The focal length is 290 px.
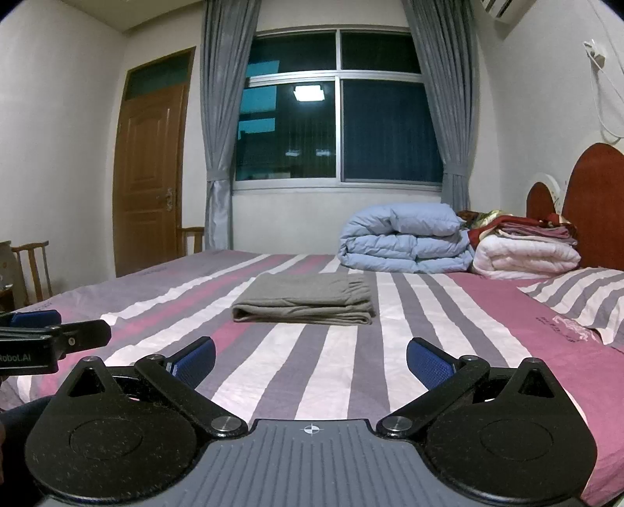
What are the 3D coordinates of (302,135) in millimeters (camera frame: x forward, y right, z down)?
(1918, -90, -968)

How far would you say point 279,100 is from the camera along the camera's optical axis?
1.885 metres

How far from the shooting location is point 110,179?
1.990 meters

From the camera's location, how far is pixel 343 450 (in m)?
0.049

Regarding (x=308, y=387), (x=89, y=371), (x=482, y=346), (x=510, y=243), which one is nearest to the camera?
(x=89, y=371)

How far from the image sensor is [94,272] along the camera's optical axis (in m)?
1.950

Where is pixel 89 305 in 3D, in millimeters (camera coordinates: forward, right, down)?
(584, -586, 92)

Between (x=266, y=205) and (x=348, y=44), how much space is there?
57.02 inches

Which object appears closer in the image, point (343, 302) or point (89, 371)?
point (89, 371)

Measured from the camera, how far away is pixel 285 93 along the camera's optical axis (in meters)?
1.869

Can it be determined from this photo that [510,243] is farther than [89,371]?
Yes

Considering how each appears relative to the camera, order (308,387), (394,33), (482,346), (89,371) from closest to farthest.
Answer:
(89,371) < (308,387) < (482,346) < (394,33)

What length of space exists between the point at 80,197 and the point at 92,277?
27.08 inches

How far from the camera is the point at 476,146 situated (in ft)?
5.522

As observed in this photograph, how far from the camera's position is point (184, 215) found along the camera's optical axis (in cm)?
201.8

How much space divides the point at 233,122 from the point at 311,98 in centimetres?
59.7

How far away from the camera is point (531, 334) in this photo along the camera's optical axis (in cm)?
44.2

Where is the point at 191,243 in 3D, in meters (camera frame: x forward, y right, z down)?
(2.046, -0.933, -0.204)

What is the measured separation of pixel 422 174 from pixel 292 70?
1257 millimetres

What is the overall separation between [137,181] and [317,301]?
7.158 feet

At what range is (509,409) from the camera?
52 millimetres

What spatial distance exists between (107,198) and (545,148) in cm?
318.2

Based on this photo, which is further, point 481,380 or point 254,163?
point 254,163
